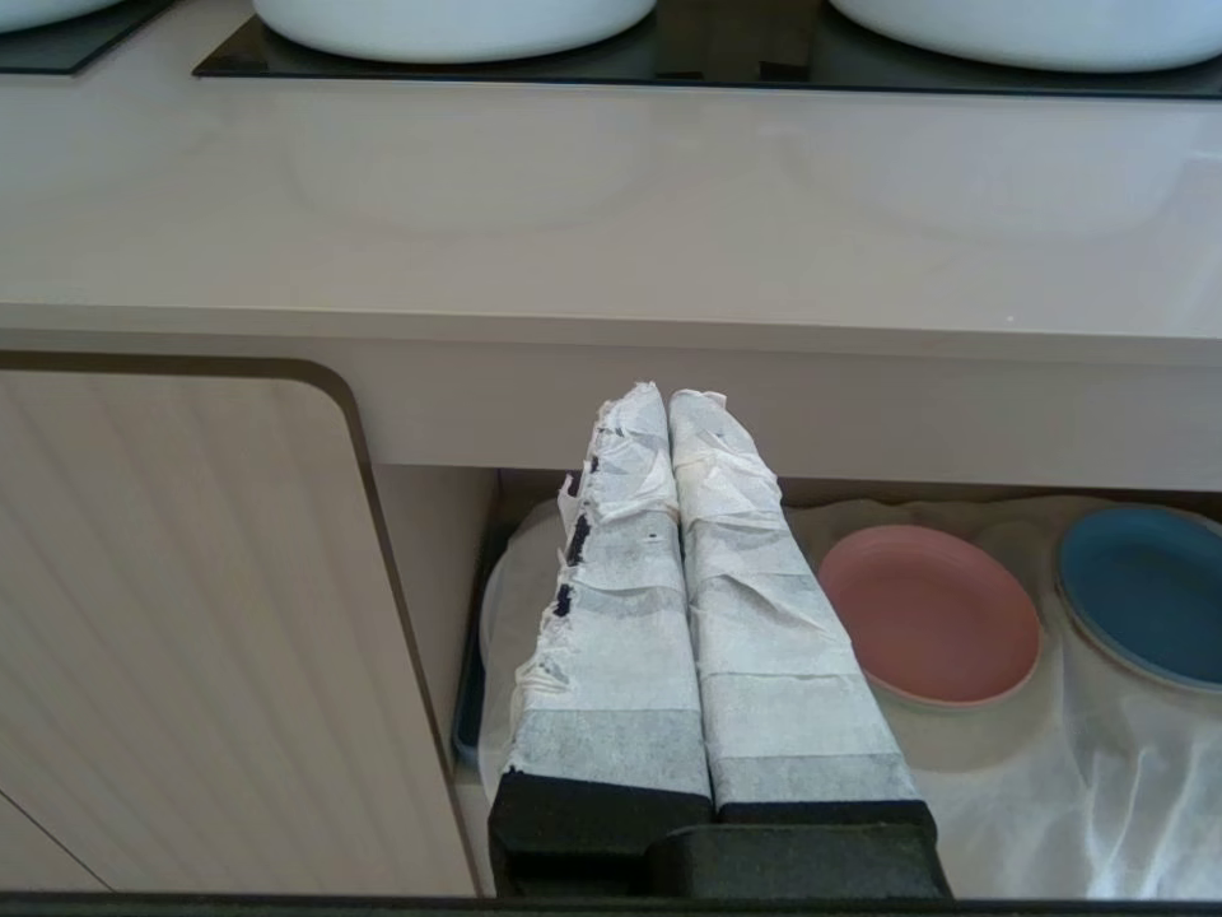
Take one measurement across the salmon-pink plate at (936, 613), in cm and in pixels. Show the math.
Actual size ≈ 18.1 cm
Opposite edges: (894, 526), (981, 704)
Apparent size = √((981 - 894)² + (704 - 526)²) = 198 px
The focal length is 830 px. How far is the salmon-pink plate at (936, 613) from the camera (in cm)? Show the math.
Depth = focal length × actual size / apparent size = 830 × 18.1 / 198 = 75.9 cm
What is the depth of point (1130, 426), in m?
0.399
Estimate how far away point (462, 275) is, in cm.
38.4
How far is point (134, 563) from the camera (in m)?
0.486
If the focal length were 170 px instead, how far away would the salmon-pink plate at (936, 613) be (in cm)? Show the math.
Depth = focal length × actual size / apparent size = 170 × 18.1 / 198 = 15.5 cm
